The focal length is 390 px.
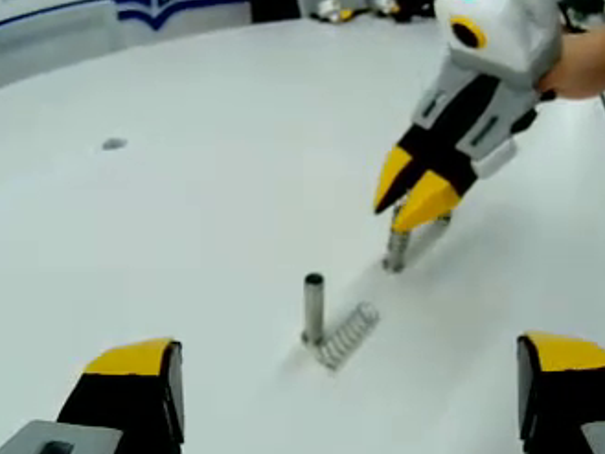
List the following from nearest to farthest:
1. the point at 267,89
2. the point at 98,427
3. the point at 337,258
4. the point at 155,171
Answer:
1. the point at 98,427
2. the point at 337,258
3. the point at 155,171
4. the point at 267,89

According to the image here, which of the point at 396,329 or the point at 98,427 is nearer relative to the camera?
the point at 98,427

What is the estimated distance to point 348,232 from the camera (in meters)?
0.341

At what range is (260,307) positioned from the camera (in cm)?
27.4

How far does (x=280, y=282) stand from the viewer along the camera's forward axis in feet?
0.968

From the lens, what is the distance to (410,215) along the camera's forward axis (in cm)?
24.7

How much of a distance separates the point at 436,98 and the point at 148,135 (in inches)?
15.18

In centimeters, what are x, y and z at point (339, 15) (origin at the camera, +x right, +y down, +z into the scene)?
(11.9, -73.5, 121.6)

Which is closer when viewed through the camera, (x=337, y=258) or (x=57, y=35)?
(x=337, y=258)

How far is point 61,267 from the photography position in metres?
0.291

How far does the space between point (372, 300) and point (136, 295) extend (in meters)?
0.176

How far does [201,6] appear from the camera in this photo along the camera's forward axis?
2112 millimetres

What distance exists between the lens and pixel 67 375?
0.214 metres

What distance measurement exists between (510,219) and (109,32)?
104.6 centimetres

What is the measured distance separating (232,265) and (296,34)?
972mm

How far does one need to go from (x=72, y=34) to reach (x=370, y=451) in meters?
1.080

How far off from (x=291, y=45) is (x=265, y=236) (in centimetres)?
77.1

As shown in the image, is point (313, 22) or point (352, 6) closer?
point (313, 22)

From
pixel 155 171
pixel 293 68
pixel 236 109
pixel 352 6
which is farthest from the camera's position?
pixel 352 6

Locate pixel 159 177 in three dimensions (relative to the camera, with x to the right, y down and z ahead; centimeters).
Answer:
(-15.8, -5.0, 40.6)

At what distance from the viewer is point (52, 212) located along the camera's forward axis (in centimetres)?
34.8

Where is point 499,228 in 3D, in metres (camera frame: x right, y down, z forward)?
(0.187, 0.007, 0.341)

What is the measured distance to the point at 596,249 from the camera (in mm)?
308
